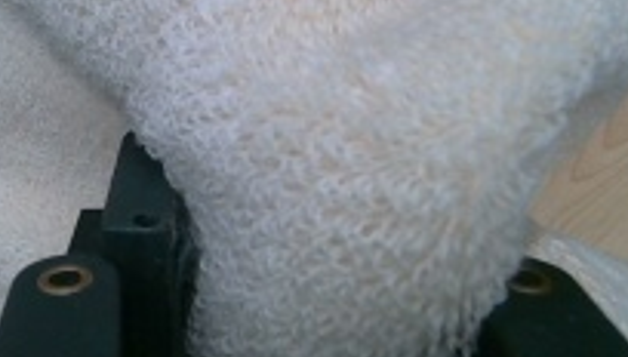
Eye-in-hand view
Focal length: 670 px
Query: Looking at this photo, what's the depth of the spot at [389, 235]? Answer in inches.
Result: 2.8
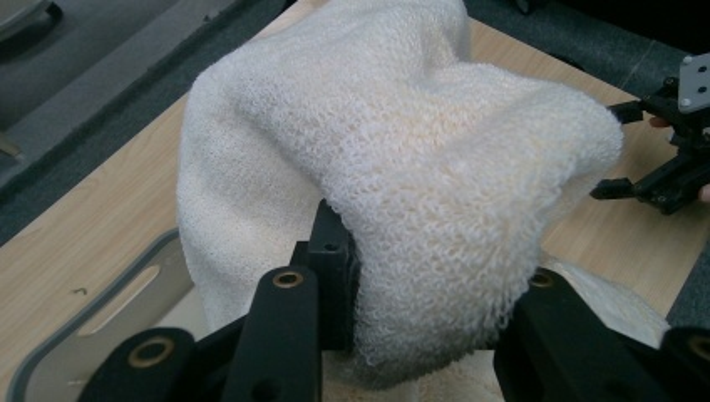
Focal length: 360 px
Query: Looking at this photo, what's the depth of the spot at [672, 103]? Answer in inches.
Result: 13.3
